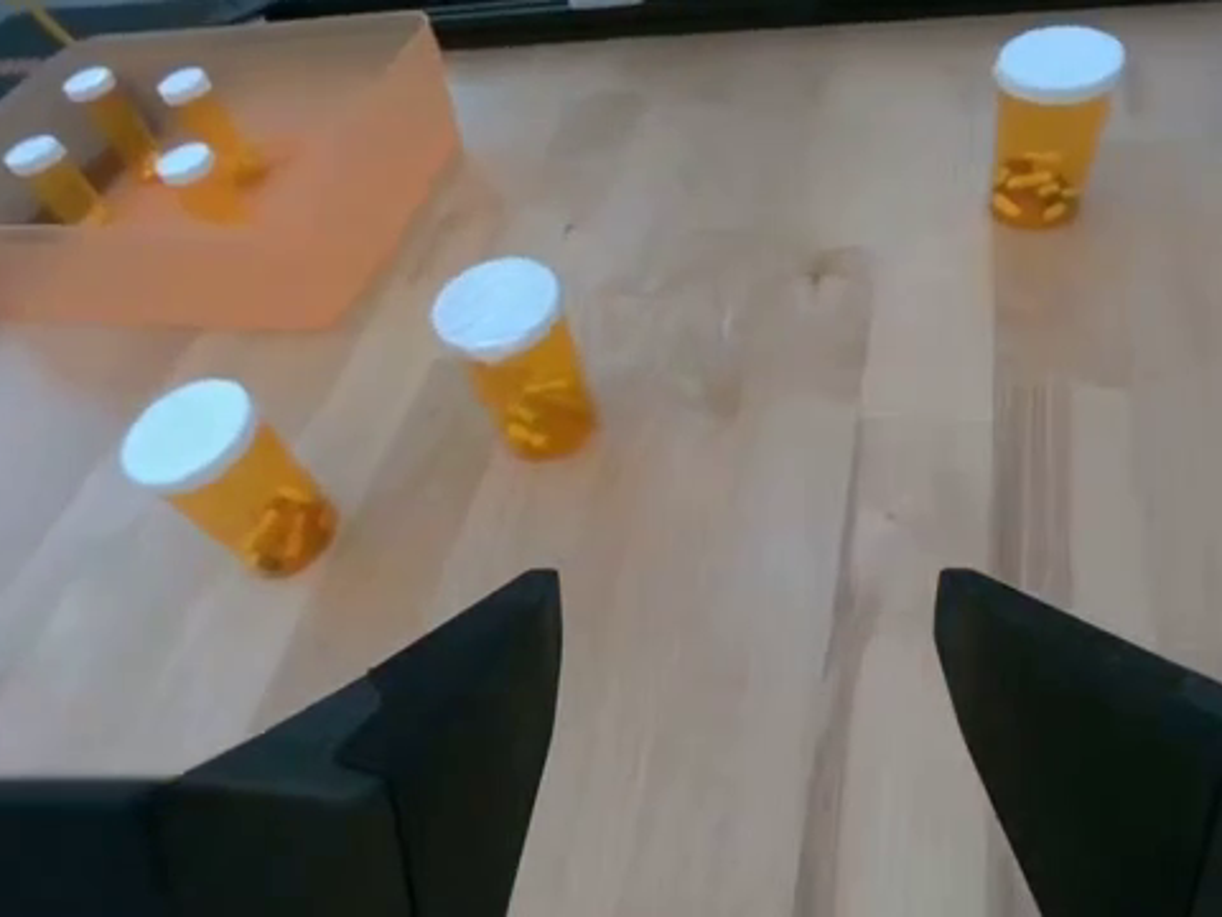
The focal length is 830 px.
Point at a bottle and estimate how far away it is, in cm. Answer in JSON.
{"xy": [36, 161], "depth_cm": 42.1}
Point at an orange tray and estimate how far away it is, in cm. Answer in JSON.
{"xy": [329, 85], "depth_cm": 48.1}
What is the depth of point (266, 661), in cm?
28.7
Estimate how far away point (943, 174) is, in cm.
38.4
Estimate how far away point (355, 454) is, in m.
0.340
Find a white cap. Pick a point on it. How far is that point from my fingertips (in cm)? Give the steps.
Where the fingertips would meet: at (755, 610), depth ~ 11.0 cm
White cap: at (1060, 64), depth ~ 30.9 cm
Forward = object depth - fingertip depth = 30.9 - 11.0 = 19.9 cm
Right of the fingertips ~ 13.4 cm
Down from the fingertips ~ -17.1 cm
Straight-line distance = sqrt(forward**2 + right**2 + down**2) = sqrt(19.9**2 + 13.4**2 + (-17.1)**2) = 29.5 cm
